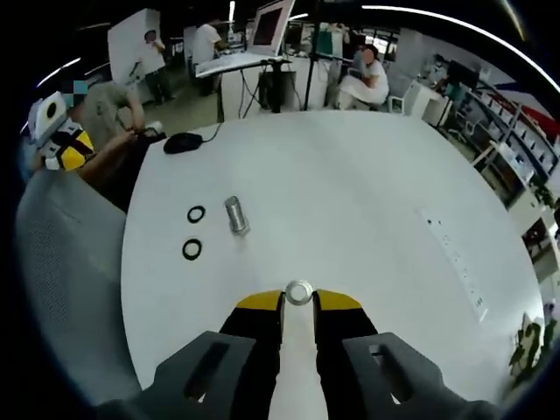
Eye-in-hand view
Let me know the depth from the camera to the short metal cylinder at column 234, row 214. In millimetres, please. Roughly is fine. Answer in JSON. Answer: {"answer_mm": 233}
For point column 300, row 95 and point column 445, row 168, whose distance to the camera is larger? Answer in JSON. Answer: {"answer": "point column 300, row 95"}
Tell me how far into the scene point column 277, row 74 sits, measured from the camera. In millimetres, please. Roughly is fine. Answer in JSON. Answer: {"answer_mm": 623}
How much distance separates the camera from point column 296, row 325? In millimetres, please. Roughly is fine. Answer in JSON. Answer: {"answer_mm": 194}
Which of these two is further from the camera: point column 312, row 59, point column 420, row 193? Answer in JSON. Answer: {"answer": "point column 312, row 59"}
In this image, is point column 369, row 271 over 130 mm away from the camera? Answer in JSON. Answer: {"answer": true}
